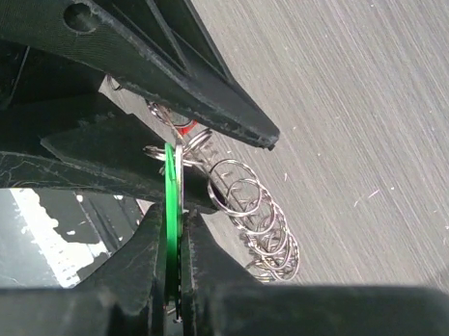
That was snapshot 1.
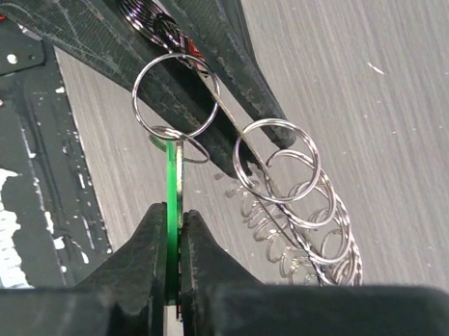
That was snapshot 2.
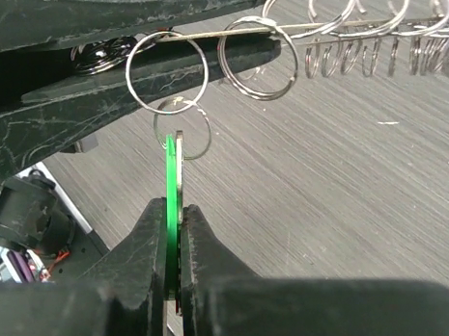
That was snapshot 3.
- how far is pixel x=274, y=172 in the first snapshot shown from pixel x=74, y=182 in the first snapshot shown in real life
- ~15.7 in
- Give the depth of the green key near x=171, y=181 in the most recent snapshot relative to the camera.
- I'd say 4.5 in.
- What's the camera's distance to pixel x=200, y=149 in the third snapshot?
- Its depth is about 23.2 in.
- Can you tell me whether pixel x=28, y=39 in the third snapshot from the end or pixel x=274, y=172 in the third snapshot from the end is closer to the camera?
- Pixel x=28, y=39 in the third snapshot from the end, by the look of it.
